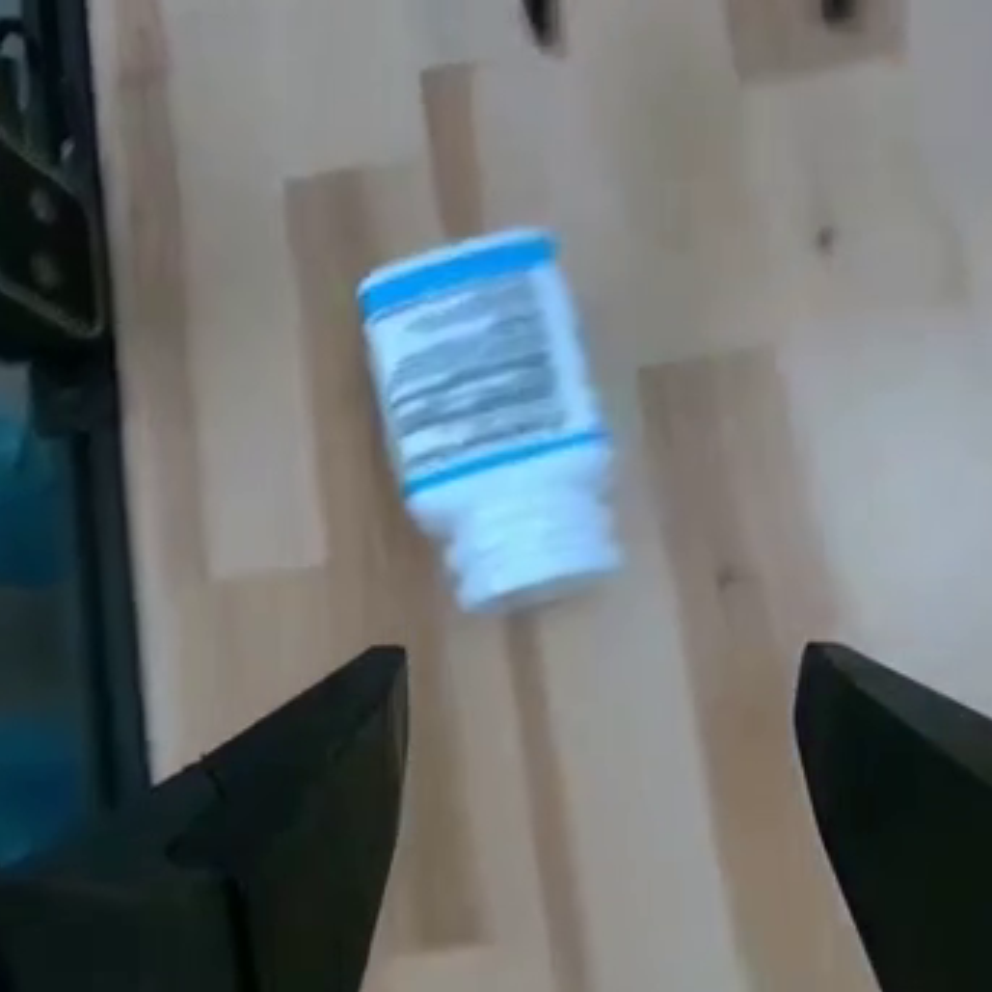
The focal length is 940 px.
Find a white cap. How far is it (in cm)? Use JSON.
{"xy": [530, 548], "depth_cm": 20.4}
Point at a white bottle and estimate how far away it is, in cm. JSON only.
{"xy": [498, 443], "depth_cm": 20.6}
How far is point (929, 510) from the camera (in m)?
0.23
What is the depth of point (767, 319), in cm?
24.4
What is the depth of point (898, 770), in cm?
8.2
